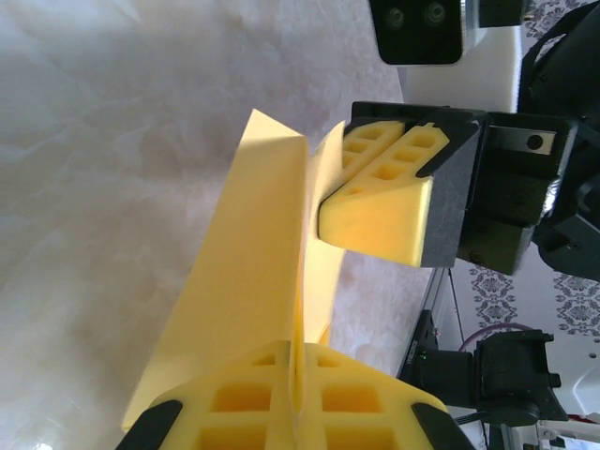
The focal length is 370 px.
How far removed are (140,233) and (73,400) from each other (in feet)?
0.217

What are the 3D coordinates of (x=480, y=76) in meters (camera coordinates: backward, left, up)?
(-0.159, -0.081, 0.066)

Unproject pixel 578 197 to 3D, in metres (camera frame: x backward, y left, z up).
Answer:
(-0.204, -0.159, 0.017)

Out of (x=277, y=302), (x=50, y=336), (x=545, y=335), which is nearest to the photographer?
(x=277, y=302)

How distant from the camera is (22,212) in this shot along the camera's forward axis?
121 mm

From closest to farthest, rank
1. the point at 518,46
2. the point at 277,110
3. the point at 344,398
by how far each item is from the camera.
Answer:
1. the point at 344,398
2. the point at 518,46
3. the point at 277,110

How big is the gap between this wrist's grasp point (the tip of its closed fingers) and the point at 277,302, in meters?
0.017

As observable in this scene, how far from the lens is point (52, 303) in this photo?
0.126 m

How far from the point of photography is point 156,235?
16.4 centimetres

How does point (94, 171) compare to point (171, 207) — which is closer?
point (94, 171)

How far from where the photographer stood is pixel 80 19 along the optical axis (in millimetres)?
145

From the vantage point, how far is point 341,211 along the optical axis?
0.127 m

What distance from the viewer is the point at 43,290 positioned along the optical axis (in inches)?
4.88

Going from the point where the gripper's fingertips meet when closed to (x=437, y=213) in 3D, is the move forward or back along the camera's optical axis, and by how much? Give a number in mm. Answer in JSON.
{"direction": "forward", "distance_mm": 39}

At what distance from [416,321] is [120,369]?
1.395 feet

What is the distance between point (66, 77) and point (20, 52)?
0.015m

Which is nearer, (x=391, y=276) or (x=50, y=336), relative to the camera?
(x=50, y=336)

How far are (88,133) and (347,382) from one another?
0.437 feet

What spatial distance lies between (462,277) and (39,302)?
2.355 ft

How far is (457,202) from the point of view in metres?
0.144

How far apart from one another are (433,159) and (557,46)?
13.4 cm

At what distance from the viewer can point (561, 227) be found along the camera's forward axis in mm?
210

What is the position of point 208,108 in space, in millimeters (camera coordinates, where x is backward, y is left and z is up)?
(-201, 46, 65)

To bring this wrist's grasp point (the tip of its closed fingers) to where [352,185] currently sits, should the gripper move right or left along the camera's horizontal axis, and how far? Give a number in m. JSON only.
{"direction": "right", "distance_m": 0.020}

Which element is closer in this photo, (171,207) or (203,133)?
(171,207)

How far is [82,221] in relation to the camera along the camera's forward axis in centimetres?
13.7

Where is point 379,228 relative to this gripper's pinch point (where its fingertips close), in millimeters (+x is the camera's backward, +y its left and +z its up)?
(-34, -29, 34)
